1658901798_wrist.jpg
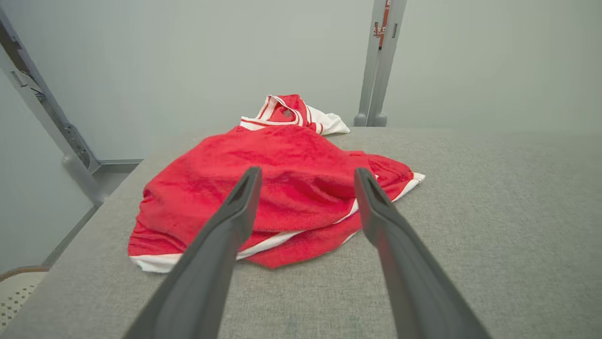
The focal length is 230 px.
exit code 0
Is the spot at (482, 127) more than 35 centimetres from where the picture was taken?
Yes
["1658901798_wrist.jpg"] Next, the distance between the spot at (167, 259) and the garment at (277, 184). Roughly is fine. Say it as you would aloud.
Twelve centimetres
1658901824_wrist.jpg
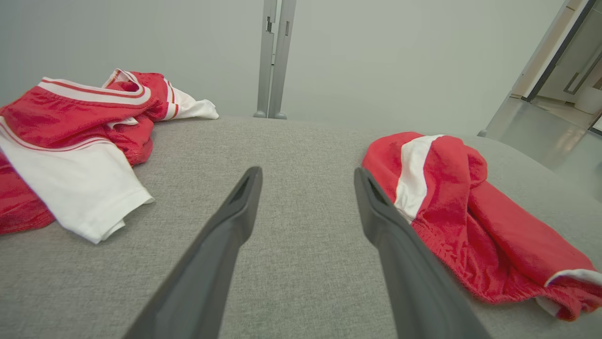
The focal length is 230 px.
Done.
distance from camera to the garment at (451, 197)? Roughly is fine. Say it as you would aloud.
Twenty-three centimetres
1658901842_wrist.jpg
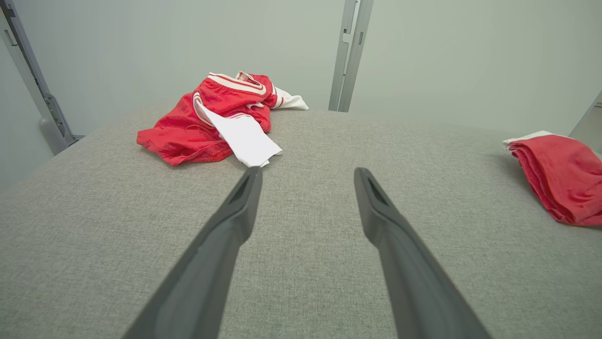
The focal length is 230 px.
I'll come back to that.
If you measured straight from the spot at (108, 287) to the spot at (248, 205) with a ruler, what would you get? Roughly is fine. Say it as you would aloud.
Eighteen centimetres
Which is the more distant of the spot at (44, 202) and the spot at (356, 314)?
The spot at (44, 202)
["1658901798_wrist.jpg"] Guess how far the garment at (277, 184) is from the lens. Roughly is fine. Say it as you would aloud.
Twenty-two centimetres
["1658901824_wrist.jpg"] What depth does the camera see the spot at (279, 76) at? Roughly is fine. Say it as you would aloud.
Sixty-nine centimetres
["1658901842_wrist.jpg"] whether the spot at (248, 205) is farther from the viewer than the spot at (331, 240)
No
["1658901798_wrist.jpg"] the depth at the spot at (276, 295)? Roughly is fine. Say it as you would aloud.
Twenty centimetres
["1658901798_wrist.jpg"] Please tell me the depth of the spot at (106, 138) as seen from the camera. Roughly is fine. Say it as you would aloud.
Eighty-two centimetres
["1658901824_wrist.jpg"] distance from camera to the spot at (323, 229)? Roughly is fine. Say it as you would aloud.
Twenty-two centimetres
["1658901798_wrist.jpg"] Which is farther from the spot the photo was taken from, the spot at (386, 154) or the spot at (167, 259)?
The spot at (386, 154)
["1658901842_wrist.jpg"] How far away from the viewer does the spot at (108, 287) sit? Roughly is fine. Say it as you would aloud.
Seventeen centimetres
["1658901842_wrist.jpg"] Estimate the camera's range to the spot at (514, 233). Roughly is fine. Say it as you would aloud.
Twenty-four centimetres
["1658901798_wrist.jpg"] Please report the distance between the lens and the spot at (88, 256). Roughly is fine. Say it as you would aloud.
Twenty-five centimetres
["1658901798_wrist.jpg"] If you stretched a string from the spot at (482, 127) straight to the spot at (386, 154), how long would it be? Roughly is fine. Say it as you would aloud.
Sixty-seven centimetres
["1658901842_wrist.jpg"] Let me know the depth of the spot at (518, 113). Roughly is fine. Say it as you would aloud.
Eighty-four centimetres
